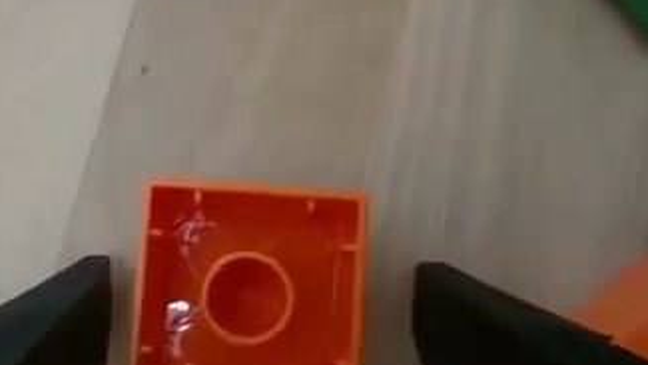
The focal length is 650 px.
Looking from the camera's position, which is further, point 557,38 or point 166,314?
point 557,38

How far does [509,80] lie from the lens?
0.11 meters

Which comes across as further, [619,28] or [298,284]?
[619,28]

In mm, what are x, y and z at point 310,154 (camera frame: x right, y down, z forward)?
(-3, -5, 106)

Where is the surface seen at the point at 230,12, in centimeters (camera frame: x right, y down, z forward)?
(-1.6, -2.9, 10.8)

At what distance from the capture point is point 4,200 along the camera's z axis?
0.10 metres

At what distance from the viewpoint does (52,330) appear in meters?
0.07

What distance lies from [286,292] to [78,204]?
3.9 cm

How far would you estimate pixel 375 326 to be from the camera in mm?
105

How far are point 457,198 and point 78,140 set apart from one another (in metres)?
0.06

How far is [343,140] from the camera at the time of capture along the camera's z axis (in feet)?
0.35

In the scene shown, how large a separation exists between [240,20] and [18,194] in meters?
0.05

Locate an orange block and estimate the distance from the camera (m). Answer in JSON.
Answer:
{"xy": [252, 302], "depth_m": 0.090}

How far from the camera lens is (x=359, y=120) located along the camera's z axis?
108 millimetres

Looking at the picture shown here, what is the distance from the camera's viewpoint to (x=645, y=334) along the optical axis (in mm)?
93

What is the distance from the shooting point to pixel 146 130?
10.4 cm

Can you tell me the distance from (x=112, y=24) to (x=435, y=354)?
7.5cm
